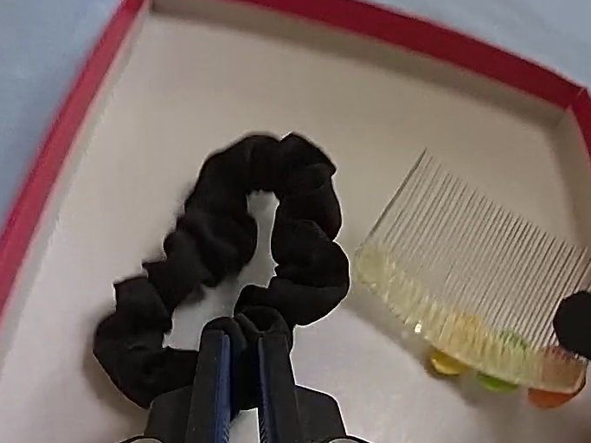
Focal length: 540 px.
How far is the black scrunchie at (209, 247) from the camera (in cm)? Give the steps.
Real size ≈ 7.4 cm
Opposite edges: (101, 321), (336, 199)
Size in pixels = sqrt((336 - 101)^2 + (321 - 199)^2) = 265 px
Distance = focal length * real size / size in pixels = 540 * 7.4 / 265 = 15.1 cm
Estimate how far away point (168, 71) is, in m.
0.200
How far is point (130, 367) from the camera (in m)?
0.128
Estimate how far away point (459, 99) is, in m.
0.221
